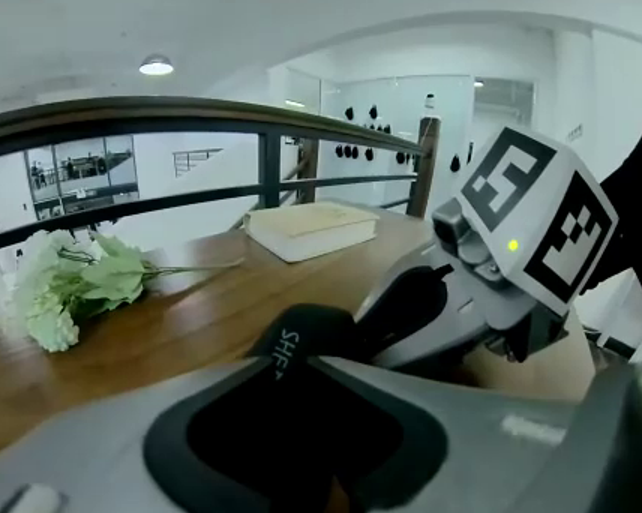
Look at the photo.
Need depth of the spot at pixel (438, 294) from the camera. I need it in meters. Reply in plain English.
It's roughly 0.15 meters from the lens.
Depth-wise, which is further back, the spot at pixel (446, 141) or the spot at pixel (278, 221)? Reply in plain English.
the spot at pixel (446, 141)
By how much does the camera's distance to the spot at pixel (438, 173) exceed its distance to the spot at pixel (438, 129), in meters? Reply in plain English.
Around 1.74 meters, I think.
What's the distance to the spot at pixel (183, 45) from the camera position, in meters? Reply in plain English.
2.29 meters or so.
How long would a straight line from the spot at pixel (438, 129) to the spot at pixel (438, 294) be, in meters? Reply in plain English.
I get 2.08 meters.
What's the camera's distance to the spot at pixel (459, 93), in meters? Reply in plain English.
I'd estimate 2.78 meters.
Judging from the image, how far is the spot at pixel (438, 173) from the spot at pixel (183, 45), in meters? Reply in plain English.
~4.58 meters
